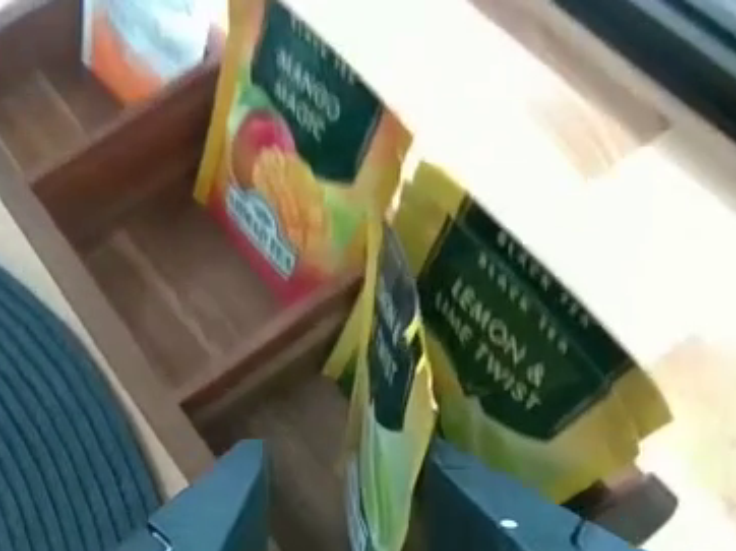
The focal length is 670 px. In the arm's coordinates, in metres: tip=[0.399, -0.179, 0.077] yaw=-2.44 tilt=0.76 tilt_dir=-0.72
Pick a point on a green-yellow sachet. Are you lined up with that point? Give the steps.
Green-yellow sachet: at (387, 448)
Spot straight below the gripper: (357, 489)
Offset right in the picture ≈ 0.006 m
Offset up in the picture ≈ 0.005 m
Picture right, in the arm's axes = (cos(yaw), sin(yaw)) = (cos(-2.44), sin(-2.44)) = (-0.764, -0.645)
Picture up, in the arm's axes = (-sin(yaw), cos(yaw)) = (0.645, -0.764)
Move = offset right × picture right + offset up × picture up = 0.006 × (-0.764, -0.645) + 0.005 × (0.645, -0.764) = (-0.001, -0.008) m
Goal = tip + move = (0.399, -0.179) + (-0.001, -0.008) = (0.398, -0.187) m
Distance to move = √((-0.001)² + (-0.008)²) = 0.008 m
Lined up (within 0.02 m)? 0.008 < 0.02, so yes
